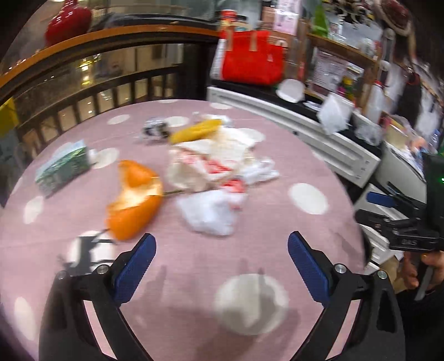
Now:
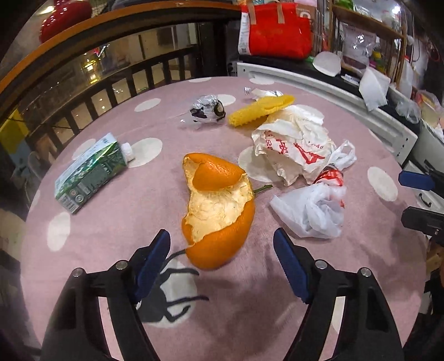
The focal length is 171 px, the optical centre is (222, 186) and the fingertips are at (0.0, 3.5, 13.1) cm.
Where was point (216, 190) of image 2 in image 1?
[135, 186]
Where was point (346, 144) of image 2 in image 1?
[267, 161]
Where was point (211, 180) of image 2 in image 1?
[132, 179]
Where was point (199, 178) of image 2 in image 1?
[126, 177]
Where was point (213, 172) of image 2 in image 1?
[134, 173]
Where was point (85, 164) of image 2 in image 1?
[61, 160]
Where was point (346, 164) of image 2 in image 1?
[258, 177]
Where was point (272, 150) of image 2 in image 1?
[183, 162]
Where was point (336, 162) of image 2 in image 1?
[245, 174]
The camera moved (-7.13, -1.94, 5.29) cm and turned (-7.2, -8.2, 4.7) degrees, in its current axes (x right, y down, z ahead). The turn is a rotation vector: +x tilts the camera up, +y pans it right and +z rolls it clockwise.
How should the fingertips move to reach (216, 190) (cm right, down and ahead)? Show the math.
Same point in image 1: (135, 186)
Lens distortion: too large to triangulate
Depth by eye ≈ 14.6 cm
Right of the camera = (x - centre x) * depth / focal length = (216 - 222) * 14.6 / 171 = -0.5 cm
Down from the camera = (y - centre y) * depth / focal length = (190 - 186) * 14.6 / 171 = 0.3 cm
Offset = (right, down, depth) - fingertips = (-0.5, 0.3, 14.6) - (0.0, 3.5, 13.1) = (-0.5, -3.2, 1.5) cm
Is that point where the fingertips would close? no
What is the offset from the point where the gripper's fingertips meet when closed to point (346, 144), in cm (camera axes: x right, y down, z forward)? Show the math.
Same point in image 1: (267, 161)
Lens distortion: too large to triangulate
Depth by eye ≈ 18.3 cm
Right of the camera ≈ 16.9 cm
Down from the camera ≈ -5.7 cm
Offset = (right, down, depth) - fingertips = (16.9, -5.7, 18.3) - (0.0, 3.5, 13.1) = (16.9, -9.2, 5.2) cm
Is that point where the fingertips would close? no
